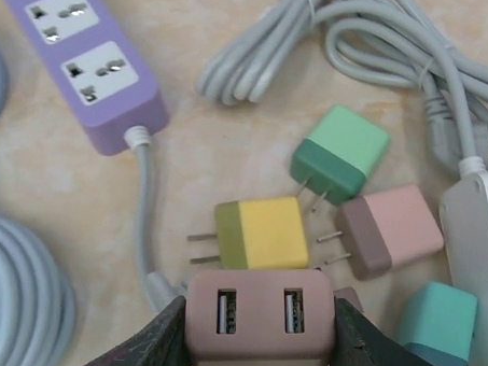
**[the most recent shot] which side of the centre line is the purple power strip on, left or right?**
left

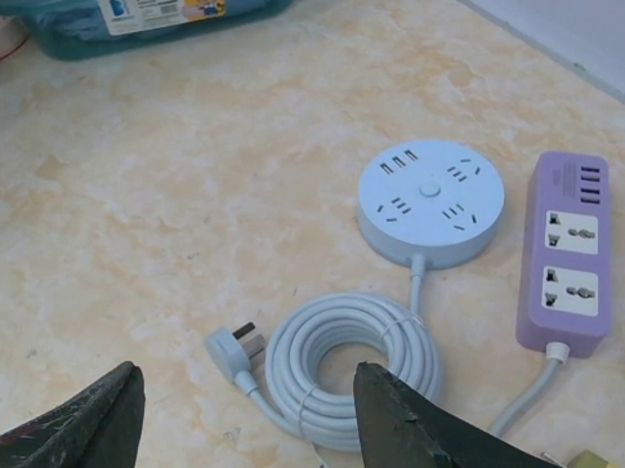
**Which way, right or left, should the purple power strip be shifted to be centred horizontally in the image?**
left

